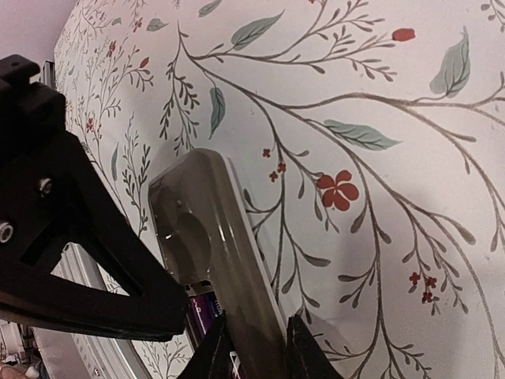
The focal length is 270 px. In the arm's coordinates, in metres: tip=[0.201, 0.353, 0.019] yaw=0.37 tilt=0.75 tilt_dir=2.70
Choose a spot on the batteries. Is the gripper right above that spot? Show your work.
Batteries: pixel (201, 308)
Where the gripper would land: (256, 325)
Offset right in the image ~ -0.023 m
Offset up in the image ~ 0.005 m
Image right, in the arm's axes = (cos(yaw), sin(yaw)) = (cos(0.37), sin(0.37)) = (0.932, 0.362)
Image up, in the arm's axes = (-sin(yaw), cos(yaw)) = (-0.362, 0.932)
Move = offset right * image right + offset up * image up = -0.023 * (0.932, 0.362) + 0.005 * (-0.362, 0.932) = (-0.023, -0.004) m
Goal = tip + move = (0.201, 0.353) + (-0.023, -0.004) = (0.178, 0.349) m
Length of the move = sqrt((-0.023)**2 + (-0.004)**2) = 0.023 m
Lined up (within 0.02 m)? 0.023 >= 0.02, so no
